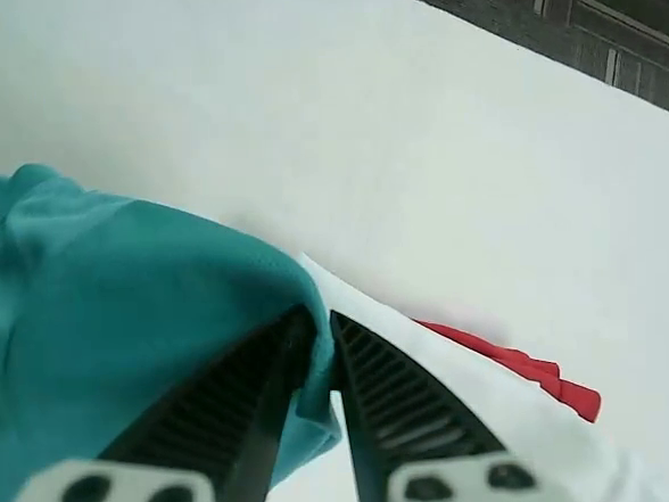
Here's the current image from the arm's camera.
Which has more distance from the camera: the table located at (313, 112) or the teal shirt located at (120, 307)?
the table
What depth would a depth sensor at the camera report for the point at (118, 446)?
9 centimeters
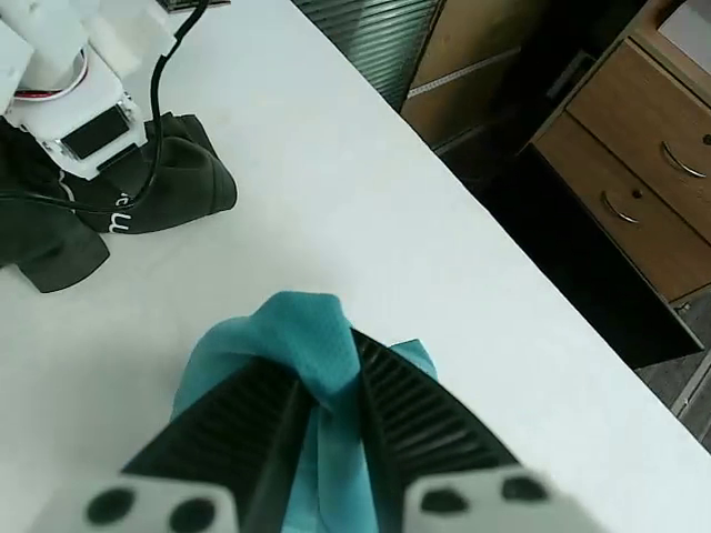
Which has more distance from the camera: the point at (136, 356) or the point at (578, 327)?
the point at (578, 327)
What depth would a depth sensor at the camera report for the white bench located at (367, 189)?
46 centimeters
